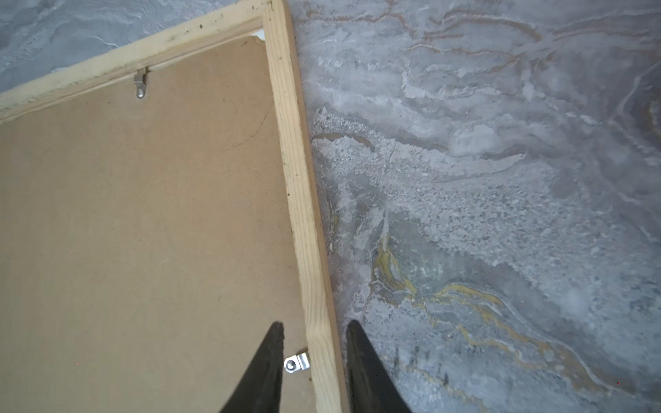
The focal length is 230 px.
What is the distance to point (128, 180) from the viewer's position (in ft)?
0.574

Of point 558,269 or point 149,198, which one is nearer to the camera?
point 558,269

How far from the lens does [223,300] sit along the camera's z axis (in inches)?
6.12

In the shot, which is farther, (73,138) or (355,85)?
(73,138)

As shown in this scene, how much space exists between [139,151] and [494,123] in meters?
0.236

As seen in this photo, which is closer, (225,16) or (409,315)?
(409,315)

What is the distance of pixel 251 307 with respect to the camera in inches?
5.96

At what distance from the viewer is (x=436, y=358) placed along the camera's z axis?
129 mm

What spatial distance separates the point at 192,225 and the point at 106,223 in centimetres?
7.5

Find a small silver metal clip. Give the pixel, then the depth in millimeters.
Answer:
(297, 363), 142 millimeters

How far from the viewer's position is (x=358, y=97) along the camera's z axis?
0.146m

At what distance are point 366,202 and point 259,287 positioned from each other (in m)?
0.086

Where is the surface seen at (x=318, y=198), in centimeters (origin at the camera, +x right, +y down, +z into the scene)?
(0.2, -0.2, 14.5)

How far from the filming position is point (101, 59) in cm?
17.5

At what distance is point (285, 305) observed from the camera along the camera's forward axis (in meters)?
0.147

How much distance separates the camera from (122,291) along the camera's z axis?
172 mm

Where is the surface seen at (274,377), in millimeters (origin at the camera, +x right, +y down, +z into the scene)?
(-12, 50, 70)

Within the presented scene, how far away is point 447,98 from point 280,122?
99mm
